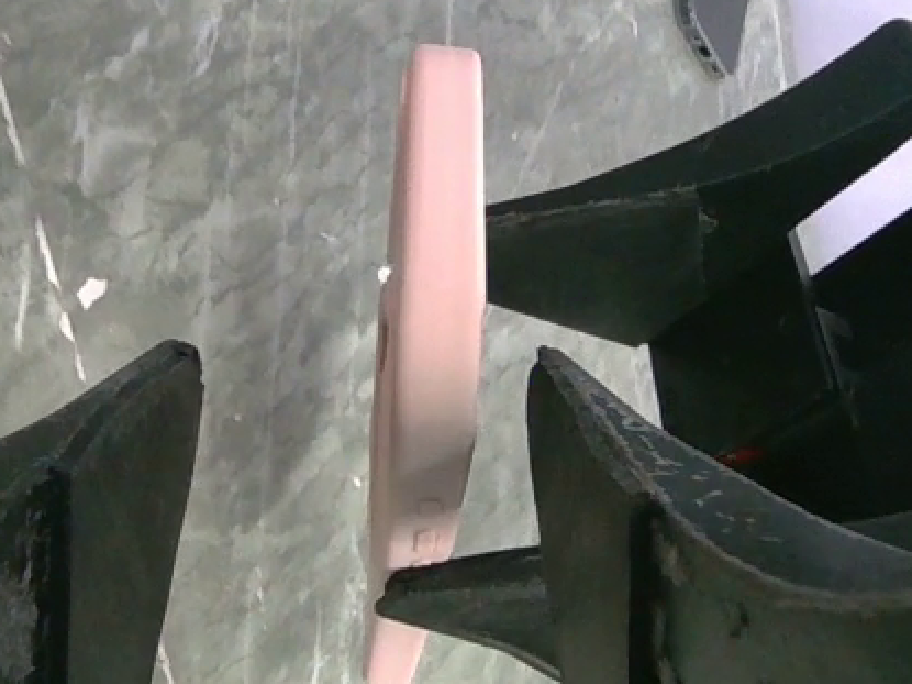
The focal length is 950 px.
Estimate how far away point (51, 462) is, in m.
0.094
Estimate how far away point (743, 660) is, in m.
0.056
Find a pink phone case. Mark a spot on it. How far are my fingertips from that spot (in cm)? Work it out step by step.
Where the fingertips would meet: at (360, 362), depth ~ 14.9 cm
Pink phone case: at (431, 304), depth ~ 13.4 cm
Forward = object depth - fingertip depth = 13.4 - 14.9 = -1.5 cm
Right of the fingertips ~ 1.1 cm
Down from the fingertips ~ -1.0 cm
Distance = sqrt(forward**2 + right**2 + down**2) = sqrt((-1.5)**2 + 1.1**2 + (-1.0)**2) = 2.1 cm
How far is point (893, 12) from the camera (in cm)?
68.1
